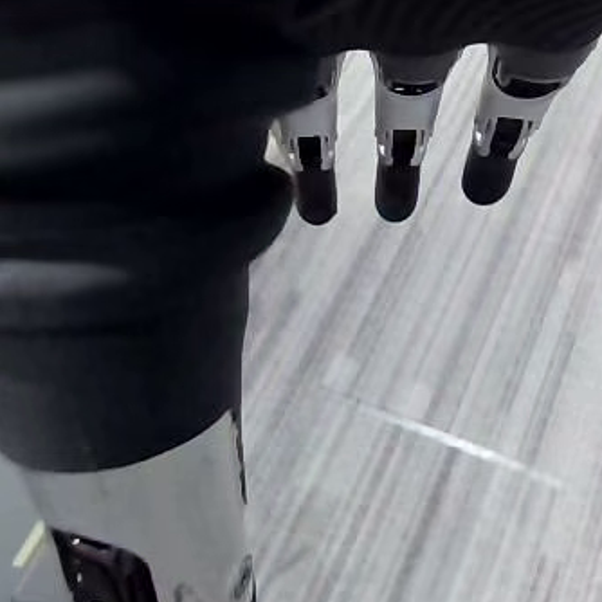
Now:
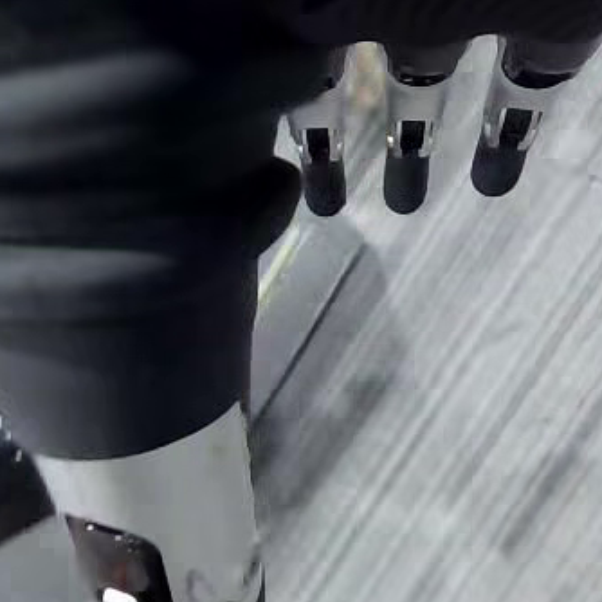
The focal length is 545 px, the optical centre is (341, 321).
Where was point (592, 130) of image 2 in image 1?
[355, 359]
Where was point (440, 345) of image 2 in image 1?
hidden
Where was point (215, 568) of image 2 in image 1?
on the gripper
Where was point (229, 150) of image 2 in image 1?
on the gripper
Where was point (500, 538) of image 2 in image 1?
out of view
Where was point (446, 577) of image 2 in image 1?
out of view
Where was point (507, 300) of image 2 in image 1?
[292, 525]
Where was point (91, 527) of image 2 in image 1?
on the gripper
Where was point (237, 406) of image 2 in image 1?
on the gripper
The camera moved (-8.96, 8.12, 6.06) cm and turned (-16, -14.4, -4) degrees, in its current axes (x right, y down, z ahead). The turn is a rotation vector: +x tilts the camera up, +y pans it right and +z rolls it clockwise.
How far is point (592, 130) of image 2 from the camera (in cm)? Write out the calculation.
In image 1: (355, 359)
Lens distortion: small
Corrected for the turn = (355, 359) rotated by (16, 14.4, 4) degrees = (501, 209)
Parallax in x = 501 − 592 = -91 px
Pixels from centre = 501 − 341 = 160 px
Depth = (focal length × move right − pixels from centre × move ahead) / parallax = (545 × (-8.96) − 160 × 6.06) / (-91) = (-4883.2 − 969.6) / (-91) = -5852.8 / (-91) = 64.3 cm
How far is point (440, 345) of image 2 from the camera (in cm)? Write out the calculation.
In image 1: hidden, so can't triangulate
Depth ≈ 65.1 cm
